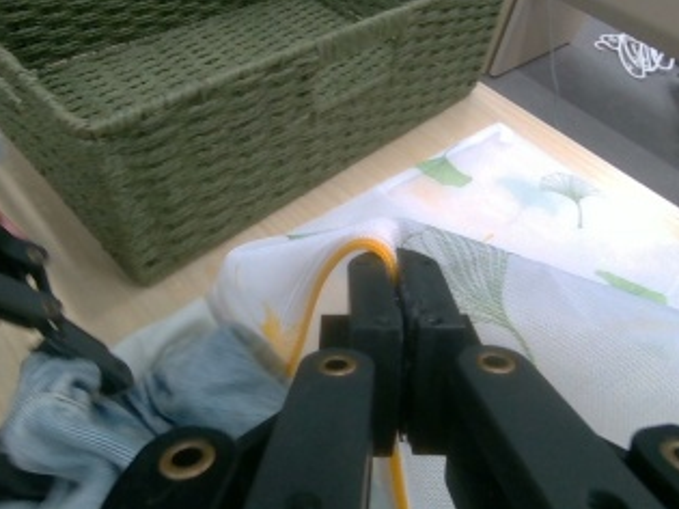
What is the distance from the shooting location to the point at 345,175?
38.2cm

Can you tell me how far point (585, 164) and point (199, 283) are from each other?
13.89 inches

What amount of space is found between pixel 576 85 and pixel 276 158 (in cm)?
186.8

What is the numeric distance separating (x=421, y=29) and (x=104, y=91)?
0.275 metres

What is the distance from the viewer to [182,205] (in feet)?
0.919

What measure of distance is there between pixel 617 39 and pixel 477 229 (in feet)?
7.009

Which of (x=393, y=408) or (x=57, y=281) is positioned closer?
(x=393, y=408)

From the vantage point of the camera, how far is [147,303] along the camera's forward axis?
29.4cm

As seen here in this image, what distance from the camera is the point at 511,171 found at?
0.407 m

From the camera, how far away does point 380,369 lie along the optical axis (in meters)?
0.080

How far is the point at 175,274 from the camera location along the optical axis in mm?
308

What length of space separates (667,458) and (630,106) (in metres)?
2.083

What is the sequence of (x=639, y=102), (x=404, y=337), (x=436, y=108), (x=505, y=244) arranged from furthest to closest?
1. (x=639, y=102)
2. (x=436, y=108)
3. (x=505, y=244)
4. (x=404, y=337)

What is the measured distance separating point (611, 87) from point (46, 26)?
1988mm

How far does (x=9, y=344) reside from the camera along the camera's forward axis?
0.268 meters

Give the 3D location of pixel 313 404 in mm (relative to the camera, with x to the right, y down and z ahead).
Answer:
(-3, 20, 62)

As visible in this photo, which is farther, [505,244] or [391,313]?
[505,244]

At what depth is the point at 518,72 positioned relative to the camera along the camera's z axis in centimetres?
180.2

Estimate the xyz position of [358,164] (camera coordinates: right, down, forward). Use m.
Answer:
(0.016, -0.074, 0.391)

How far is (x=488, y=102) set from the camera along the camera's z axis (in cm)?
46.9

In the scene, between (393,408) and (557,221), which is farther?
(557,221)

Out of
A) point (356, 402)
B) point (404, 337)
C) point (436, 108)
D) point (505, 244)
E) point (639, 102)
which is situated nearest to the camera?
point (356, 402)

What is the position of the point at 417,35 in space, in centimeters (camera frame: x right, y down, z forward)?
(5.8, -16.3, 34.8)
